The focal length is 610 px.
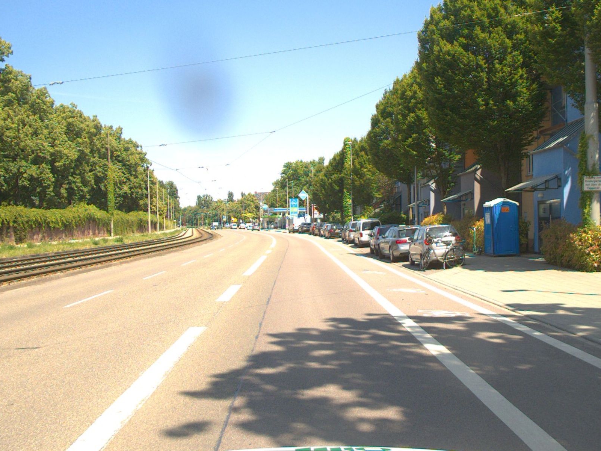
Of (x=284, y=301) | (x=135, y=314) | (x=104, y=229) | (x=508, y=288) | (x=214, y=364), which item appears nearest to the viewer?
(x=214, y=364)

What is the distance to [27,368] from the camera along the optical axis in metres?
6.75

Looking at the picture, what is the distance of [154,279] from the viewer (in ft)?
58.5

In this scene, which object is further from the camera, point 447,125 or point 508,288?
point 447,125

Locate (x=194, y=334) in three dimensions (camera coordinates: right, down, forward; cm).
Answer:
(-148, 145, 848)

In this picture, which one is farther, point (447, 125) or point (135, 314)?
point (447, 125)

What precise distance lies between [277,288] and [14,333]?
6.31 meters

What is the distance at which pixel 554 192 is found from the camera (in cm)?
2275

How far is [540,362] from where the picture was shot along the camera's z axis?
22.7 ft

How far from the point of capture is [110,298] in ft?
43.2

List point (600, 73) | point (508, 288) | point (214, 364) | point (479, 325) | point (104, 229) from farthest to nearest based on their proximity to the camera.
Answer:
point (104, 229) > point (600, 73) > point (508, 288) > point (479, 325) > point (214, 364)

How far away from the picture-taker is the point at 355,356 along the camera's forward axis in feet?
23.5

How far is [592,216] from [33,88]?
184 ft

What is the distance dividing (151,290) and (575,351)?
389 inches

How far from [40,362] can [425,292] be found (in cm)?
928

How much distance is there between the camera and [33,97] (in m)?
61.0

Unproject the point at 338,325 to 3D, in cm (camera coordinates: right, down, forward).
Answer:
(59, 146, 930)

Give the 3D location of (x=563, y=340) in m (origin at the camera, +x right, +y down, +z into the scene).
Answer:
(3.60, 1.50, 8.24)

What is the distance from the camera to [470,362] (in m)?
6.83

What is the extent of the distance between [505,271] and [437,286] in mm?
3942

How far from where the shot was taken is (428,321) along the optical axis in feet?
32.0

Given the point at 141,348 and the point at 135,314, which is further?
the point at 135,314

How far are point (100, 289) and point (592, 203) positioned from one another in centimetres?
1702
